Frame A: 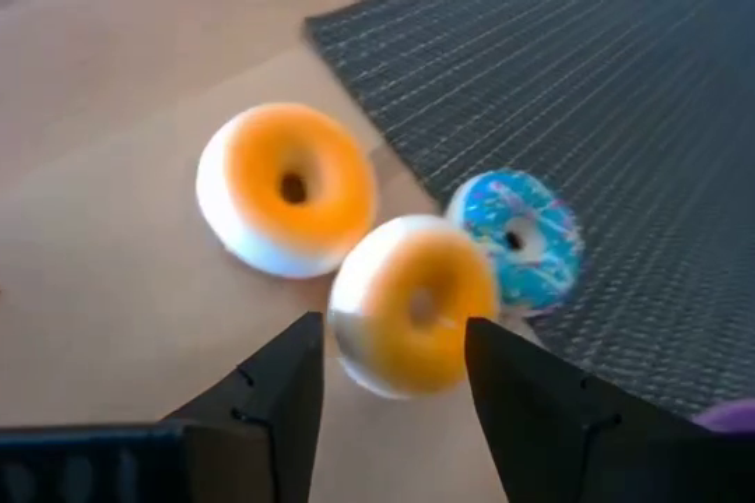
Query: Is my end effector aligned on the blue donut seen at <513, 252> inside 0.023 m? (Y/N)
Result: N
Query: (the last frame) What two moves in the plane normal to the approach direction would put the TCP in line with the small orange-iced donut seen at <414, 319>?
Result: 0.003 m right, 0.001 m up
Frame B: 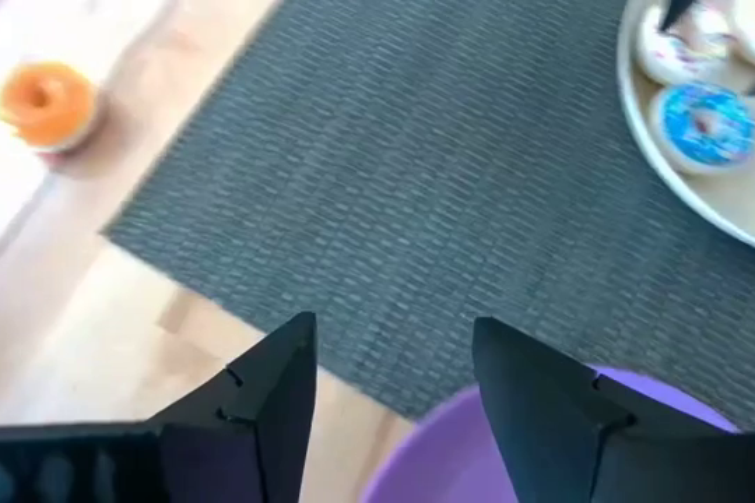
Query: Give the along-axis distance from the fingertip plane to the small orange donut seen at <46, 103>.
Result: 0.145 m
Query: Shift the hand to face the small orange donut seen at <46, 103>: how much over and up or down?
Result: 0.171 m left, 0.050 m up
